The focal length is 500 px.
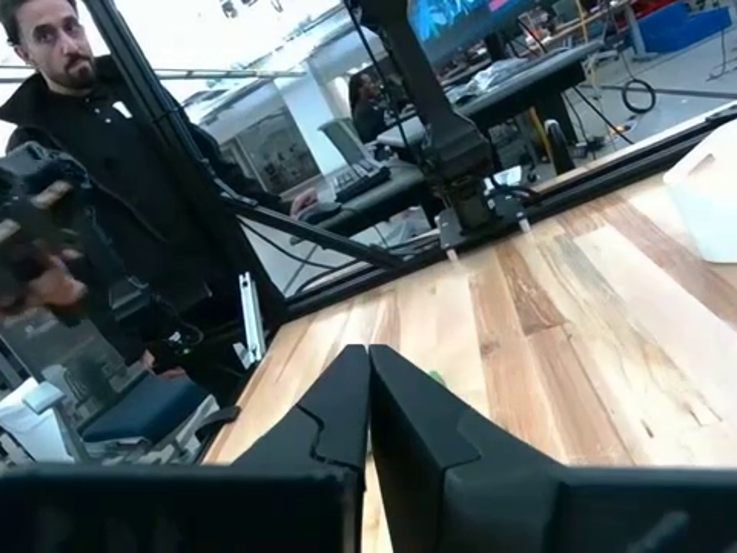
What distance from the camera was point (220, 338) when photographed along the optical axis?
864mm

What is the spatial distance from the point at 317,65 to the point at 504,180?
173.59 inches

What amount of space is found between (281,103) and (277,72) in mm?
281

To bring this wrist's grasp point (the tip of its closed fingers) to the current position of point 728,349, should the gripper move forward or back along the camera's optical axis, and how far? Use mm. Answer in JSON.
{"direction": "forward", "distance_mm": 247}

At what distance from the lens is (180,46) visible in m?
4.384

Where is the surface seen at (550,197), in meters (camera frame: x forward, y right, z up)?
(0.748, 0.260, 0.114)

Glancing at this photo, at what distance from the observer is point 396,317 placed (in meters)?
0.650

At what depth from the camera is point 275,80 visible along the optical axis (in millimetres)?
4678

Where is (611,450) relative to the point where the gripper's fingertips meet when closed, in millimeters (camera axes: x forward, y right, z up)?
(211, 149, -89)

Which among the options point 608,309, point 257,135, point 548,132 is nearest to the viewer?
point 608,309

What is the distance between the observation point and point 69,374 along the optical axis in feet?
5.983

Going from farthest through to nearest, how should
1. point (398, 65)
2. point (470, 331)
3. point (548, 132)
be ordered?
point (548, 132) > point (398, 65) > point (470, 331)

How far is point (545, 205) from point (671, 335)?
1.224 ft

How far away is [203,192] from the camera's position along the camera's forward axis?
2.487 feet

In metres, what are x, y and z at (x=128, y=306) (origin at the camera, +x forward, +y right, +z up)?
(0.847, -0.427, -0.053)

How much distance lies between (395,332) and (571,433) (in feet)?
0.937

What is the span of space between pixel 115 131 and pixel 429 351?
40.58 inches

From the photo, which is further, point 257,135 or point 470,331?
point 257,135

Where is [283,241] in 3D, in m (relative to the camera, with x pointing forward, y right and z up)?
(0.837, -0.145, 0.059)

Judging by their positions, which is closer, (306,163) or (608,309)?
(608,309)

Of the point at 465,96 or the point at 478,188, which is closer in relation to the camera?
the point at 478,188

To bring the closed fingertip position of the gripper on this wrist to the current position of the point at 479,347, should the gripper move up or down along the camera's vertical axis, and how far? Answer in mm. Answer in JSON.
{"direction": "down", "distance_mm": 50}

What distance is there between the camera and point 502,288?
0.590 metres

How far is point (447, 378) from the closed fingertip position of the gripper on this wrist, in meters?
0.376

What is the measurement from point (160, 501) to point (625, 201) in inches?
28.16

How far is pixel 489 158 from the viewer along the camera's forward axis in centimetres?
70.6

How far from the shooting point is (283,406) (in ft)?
1.853
